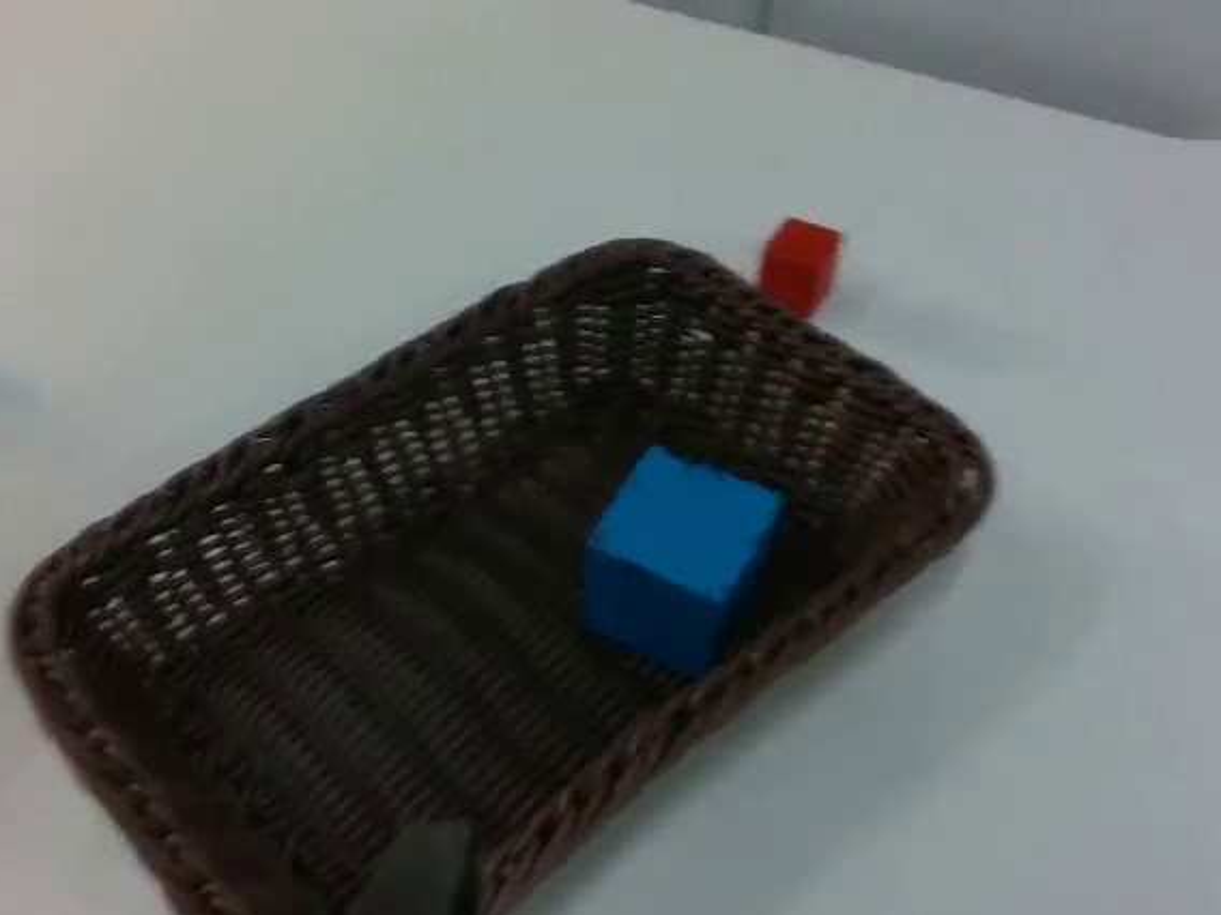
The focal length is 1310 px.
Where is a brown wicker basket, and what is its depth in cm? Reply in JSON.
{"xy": [170, 669], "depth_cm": 46.2}
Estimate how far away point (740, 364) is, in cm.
50.9
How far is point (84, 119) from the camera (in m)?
0.73
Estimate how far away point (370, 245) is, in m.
0.65
